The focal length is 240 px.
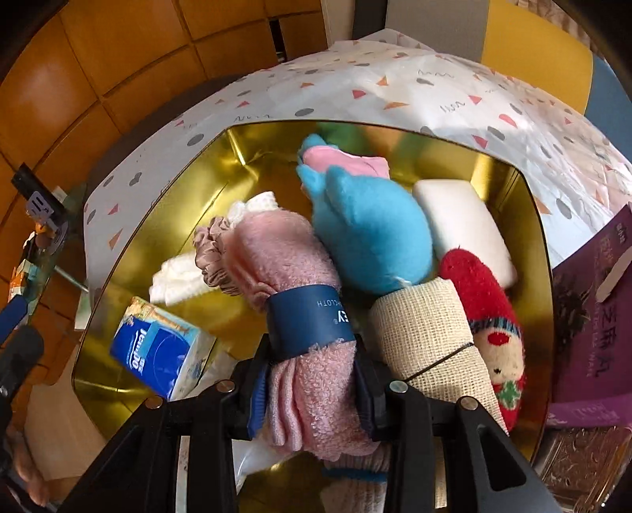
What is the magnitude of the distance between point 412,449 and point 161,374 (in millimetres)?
141

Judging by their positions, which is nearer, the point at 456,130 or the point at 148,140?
the point at 456,130

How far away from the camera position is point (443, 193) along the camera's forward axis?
158 millimetres

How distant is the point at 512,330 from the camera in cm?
8.2

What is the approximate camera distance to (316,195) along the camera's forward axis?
0.12 meters

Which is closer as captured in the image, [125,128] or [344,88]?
[344,88]

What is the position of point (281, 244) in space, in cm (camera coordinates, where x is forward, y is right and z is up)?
(10.8, -1.3, 1.4)

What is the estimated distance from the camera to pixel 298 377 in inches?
3.37

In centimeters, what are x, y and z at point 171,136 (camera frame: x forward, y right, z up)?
(35.6, -27.0, 27.0)

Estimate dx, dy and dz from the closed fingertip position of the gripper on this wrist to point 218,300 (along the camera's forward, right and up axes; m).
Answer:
(0.041, -0.069, 0.018)

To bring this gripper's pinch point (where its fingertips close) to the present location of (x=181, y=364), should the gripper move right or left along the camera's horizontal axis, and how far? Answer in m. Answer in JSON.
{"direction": "left", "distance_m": 0.079}

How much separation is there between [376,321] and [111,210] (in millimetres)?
402

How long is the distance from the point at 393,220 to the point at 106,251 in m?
0.33

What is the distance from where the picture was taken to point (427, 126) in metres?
0.22

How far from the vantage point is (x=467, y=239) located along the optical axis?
0.454ft

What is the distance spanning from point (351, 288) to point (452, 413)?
0.249 ft

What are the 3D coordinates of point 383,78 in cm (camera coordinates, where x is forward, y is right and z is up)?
(30.0, 12.5, 33.9)

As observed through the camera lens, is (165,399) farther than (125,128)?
No

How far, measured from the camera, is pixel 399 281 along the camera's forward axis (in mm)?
106

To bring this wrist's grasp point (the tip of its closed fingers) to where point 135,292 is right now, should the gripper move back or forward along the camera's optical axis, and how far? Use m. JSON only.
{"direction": "forward", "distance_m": 0.030}

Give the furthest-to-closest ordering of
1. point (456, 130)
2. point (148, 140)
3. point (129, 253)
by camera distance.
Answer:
1. point (148, 140)
2. point (456, 130)
3. point (129, 253)

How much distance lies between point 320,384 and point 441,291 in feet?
0.21

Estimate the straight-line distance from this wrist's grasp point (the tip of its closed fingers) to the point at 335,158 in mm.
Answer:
120

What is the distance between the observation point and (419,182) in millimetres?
166

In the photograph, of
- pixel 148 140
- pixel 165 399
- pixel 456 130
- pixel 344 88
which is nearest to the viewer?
pixel 165 399

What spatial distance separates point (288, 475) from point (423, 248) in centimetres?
14.9

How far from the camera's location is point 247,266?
10.8cm
